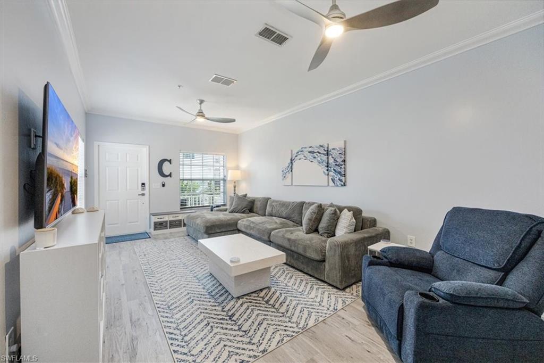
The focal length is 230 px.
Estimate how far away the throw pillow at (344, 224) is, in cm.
306.4
